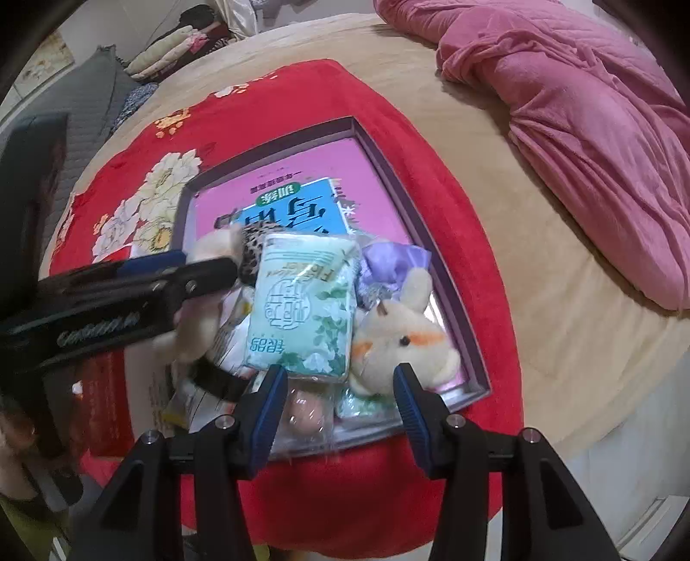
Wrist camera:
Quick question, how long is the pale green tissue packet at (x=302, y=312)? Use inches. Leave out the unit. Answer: 2.9
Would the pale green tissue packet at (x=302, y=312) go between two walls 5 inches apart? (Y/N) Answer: Y
